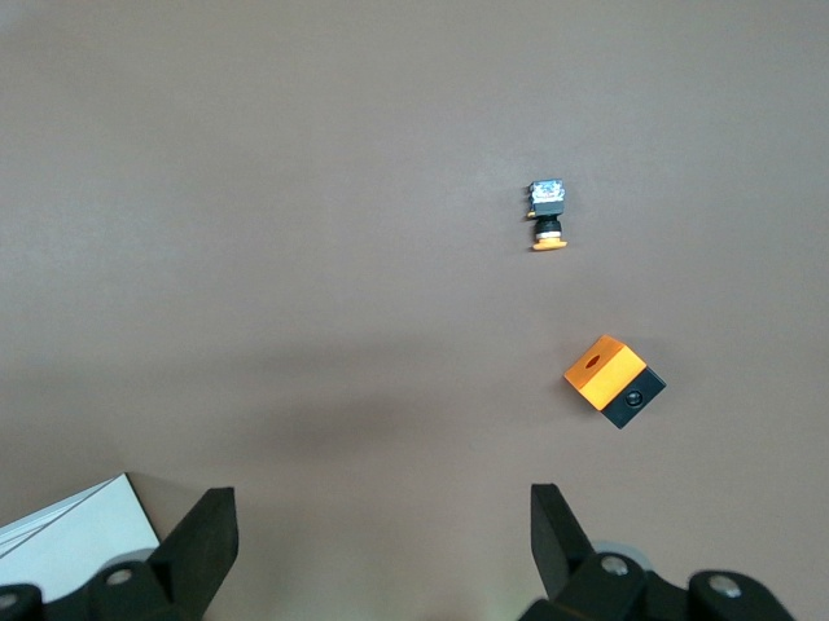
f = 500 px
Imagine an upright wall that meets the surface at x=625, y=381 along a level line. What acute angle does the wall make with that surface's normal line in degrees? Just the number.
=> 2
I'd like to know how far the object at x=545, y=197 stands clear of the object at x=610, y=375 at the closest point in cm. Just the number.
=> 11.4
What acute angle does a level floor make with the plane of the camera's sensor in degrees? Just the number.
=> 8
